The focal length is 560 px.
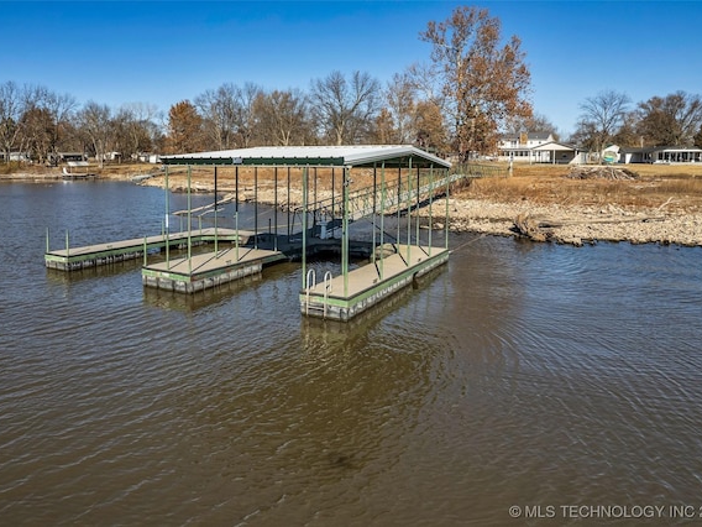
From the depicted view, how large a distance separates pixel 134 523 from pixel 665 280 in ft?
65.7

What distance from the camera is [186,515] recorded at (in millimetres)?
7286

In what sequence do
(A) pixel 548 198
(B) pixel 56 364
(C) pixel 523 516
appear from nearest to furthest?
1. (C) pixel 523 516
2. (B) pixel 56 364
3. (A) pixel 548 198

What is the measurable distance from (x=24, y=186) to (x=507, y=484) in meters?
76.7

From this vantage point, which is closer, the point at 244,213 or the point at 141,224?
the point at 141,224

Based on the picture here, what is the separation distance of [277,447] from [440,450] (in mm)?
2629

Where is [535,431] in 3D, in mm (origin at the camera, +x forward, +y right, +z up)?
(9715, 3188, -2891)

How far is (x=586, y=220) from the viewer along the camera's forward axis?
33.0 meters

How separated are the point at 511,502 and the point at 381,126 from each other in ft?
222

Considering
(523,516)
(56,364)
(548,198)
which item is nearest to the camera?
(523,516)

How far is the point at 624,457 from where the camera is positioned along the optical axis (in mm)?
8988

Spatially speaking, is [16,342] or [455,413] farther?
[16,342]

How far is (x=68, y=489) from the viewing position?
305 inches

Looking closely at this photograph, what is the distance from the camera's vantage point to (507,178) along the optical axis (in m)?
46.3

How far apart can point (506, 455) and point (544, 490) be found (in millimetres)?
924

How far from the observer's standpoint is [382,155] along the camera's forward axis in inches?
648

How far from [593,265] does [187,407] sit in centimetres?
1860

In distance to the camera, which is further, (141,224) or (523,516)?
(141,224)

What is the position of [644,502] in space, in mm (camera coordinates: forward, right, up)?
(7897, 4101, -3343)

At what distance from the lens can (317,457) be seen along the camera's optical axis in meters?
8.73

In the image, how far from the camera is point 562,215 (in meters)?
35.1

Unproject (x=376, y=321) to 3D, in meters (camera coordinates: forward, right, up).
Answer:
(15.72, 0.71, -1.61)

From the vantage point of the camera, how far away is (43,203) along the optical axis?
153 ft
